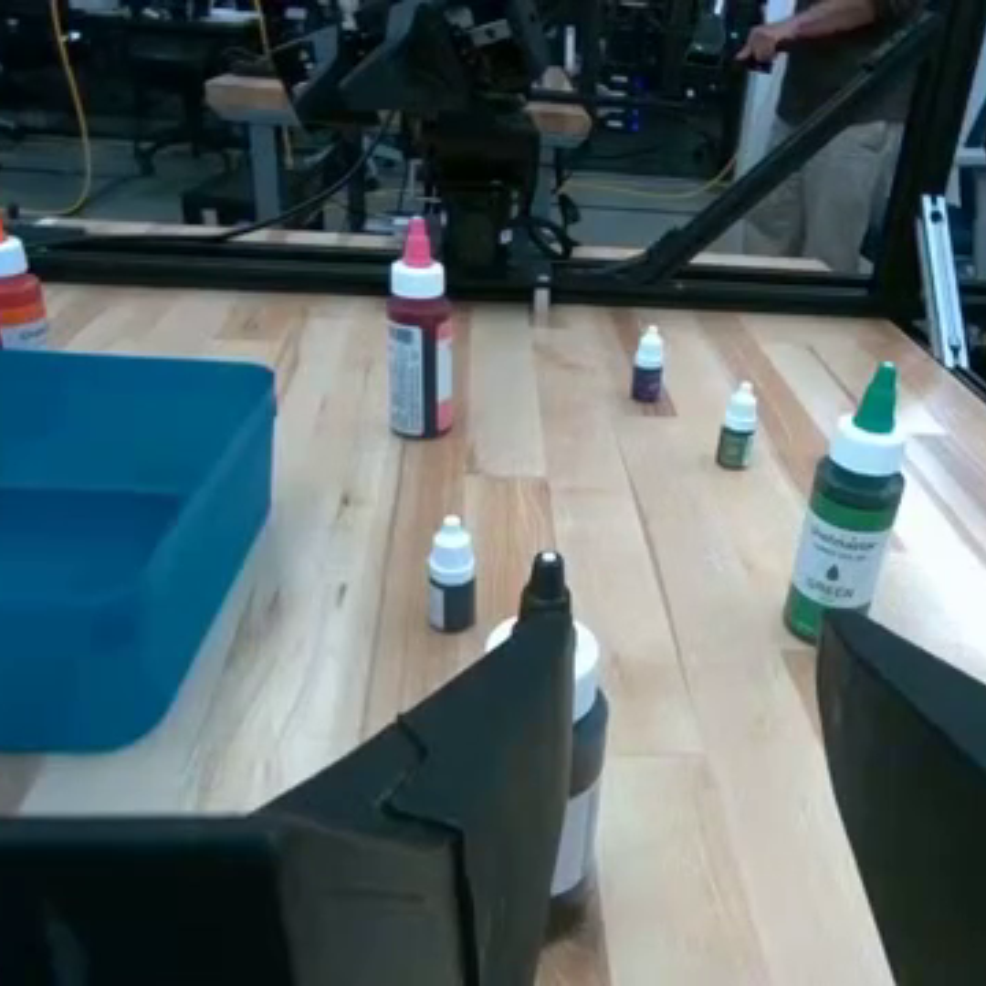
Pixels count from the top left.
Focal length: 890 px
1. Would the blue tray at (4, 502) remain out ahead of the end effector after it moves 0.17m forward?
Yes.
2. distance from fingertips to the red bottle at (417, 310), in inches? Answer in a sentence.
Right now, the red bottle at (417, 310) is 15.8in from the gripper tips.
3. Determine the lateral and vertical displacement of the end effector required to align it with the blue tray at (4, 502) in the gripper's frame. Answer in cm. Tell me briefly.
Shift 29.8cm to the left and 8.5cm down.
